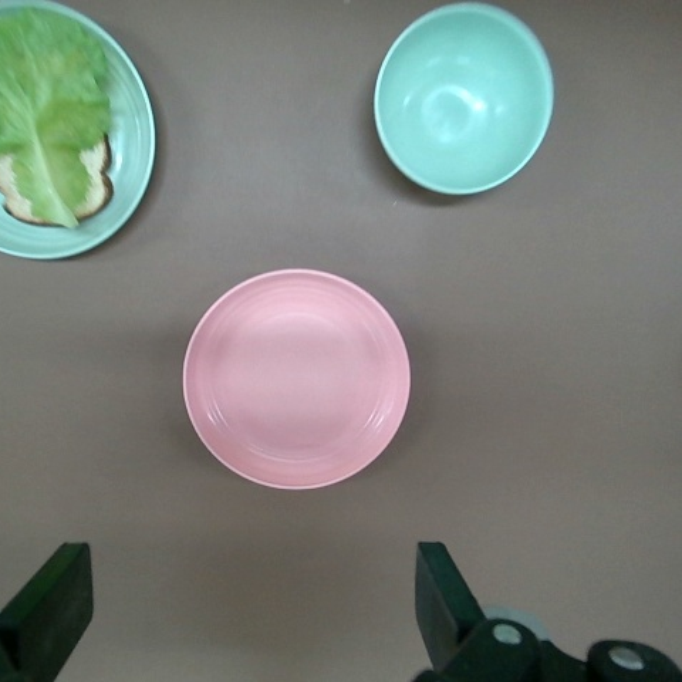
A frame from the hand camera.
- From the wrist camera's point of view, how high or low is the green bowl at pixel <463, 93> relative to the gripper's aim? I need it in inches.
- Move 9.7 inches up.
- Am I to the right of the pink plate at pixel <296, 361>, meaning I should slide left?
- No.
- In the wrist image, what vertical offset does the pink plate have from the end effector's pointing axis? I need it in inches.
- Move 0.8 inches up.
- With 29 inches more along my pointing direction, would I still be short of the pink plate?
- No.
- i need the depth for the green bowl at pixel <463, 93>
I need it in inches.
- It's roughly 17.8 inches from the lens.
- Does reaching the green bowl at pixel <463, 93> mean moving the hand left or right?
- Going by the photo, right.
